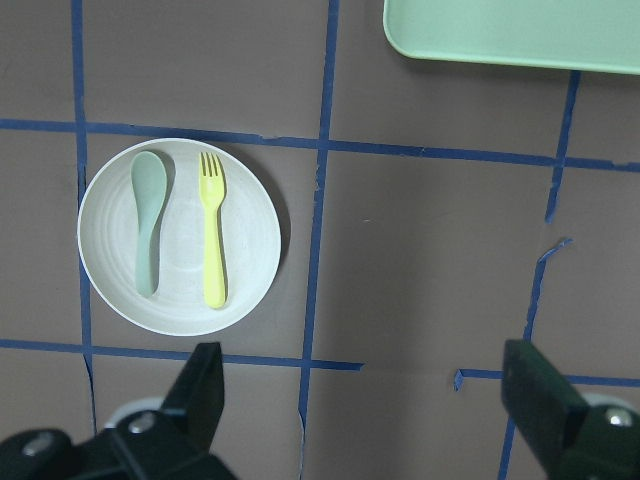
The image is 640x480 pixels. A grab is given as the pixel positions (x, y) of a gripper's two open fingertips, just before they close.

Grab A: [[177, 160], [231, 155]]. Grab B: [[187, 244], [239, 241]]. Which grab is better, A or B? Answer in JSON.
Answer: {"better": "B", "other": "too_narrow"}

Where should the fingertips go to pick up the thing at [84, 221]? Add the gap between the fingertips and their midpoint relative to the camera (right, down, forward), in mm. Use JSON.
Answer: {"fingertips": [[126, 239], [172, 236]], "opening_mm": 48, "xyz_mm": [-183, 0, 479]}

